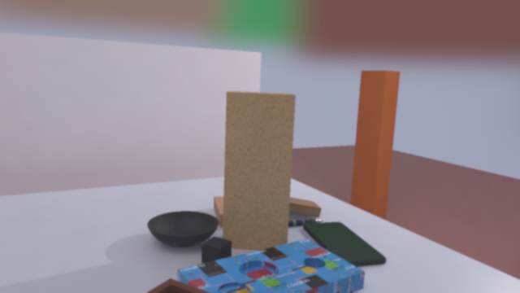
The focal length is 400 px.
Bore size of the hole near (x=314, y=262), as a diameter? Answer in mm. 30
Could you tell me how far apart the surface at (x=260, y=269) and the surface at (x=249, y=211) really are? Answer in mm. 102
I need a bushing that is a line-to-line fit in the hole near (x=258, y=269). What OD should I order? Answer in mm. 49
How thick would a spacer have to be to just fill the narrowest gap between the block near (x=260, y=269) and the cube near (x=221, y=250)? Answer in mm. 17
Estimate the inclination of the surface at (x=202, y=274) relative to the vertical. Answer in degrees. 90
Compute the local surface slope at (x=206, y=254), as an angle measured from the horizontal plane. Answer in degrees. 90
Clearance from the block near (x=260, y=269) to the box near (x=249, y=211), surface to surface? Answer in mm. 17
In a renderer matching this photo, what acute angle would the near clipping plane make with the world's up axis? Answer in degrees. 10
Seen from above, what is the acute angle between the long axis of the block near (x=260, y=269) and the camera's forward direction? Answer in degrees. 57
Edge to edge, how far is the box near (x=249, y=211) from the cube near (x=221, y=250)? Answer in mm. 27
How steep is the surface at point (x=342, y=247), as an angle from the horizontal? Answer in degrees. 0
